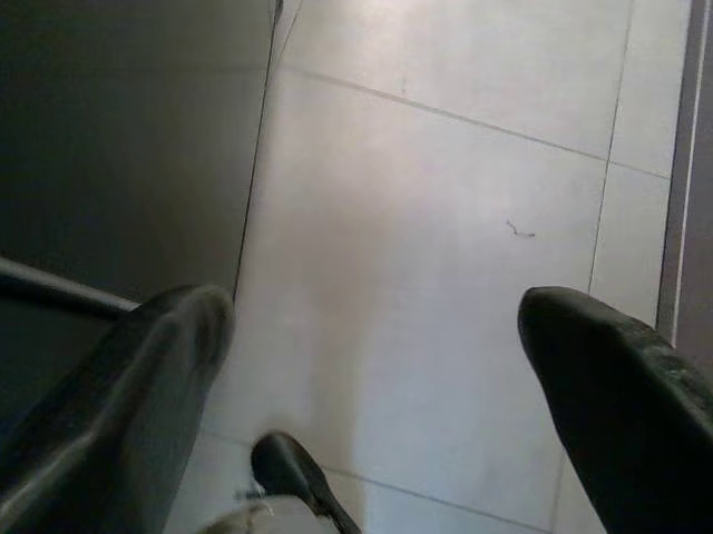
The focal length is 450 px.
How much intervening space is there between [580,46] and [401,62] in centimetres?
30.3

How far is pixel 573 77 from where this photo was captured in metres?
0.714

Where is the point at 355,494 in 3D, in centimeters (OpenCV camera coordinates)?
(-0.1, 30.3, 58.5)

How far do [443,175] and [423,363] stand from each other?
270 mm

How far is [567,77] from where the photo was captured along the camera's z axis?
712 mm

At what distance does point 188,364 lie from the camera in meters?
0.080

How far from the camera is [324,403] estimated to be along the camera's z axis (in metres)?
0.600

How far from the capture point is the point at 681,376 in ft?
0.203

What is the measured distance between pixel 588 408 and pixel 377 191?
1.897 ft

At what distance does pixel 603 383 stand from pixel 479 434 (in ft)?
1.936

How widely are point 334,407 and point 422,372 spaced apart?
127mm

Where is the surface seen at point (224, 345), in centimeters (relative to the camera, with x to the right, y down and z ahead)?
(-3.0, 1.9, 10.3)

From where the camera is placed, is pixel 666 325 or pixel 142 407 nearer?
pixel 142 407

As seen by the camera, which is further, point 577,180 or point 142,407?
point 577,180

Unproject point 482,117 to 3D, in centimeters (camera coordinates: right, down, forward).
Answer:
(19.0, -21.8, 68.0)

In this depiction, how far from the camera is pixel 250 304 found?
0.603m

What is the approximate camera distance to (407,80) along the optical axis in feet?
2.194

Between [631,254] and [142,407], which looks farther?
[631,254]

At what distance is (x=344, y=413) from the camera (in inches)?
23.69

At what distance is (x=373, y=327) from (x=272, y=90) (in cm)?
36.5

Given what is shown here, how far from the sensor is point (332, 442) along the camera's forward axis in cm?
59.6
